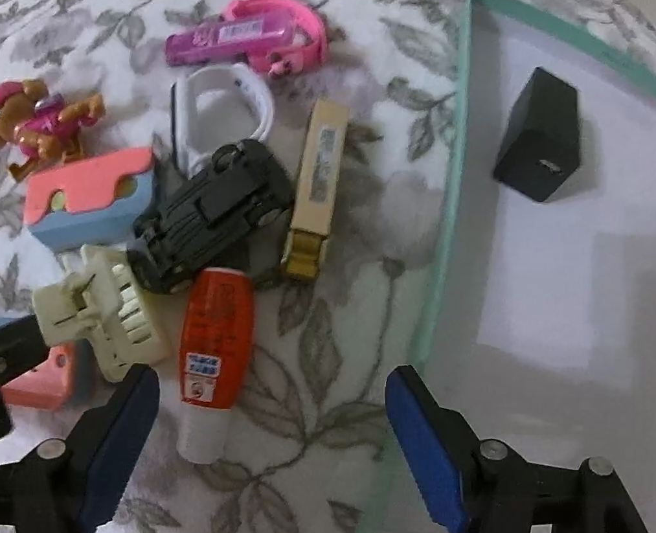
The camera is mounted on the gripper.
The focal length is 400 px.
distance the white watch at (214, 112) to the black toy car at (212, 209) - 7.2 centimeters
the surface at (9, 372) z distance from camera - 9.5 centimeters
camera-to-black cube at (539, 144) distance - 14.5 centimeters
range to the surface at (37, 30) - 20.8 centimeters
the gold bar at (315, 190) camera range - 15.5 centimeters
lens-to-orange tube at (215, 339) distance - 13.9 centimeters
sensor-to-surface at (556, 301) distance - 16.5 centimeters
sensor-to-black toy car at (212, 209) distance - 14.5 centimeters
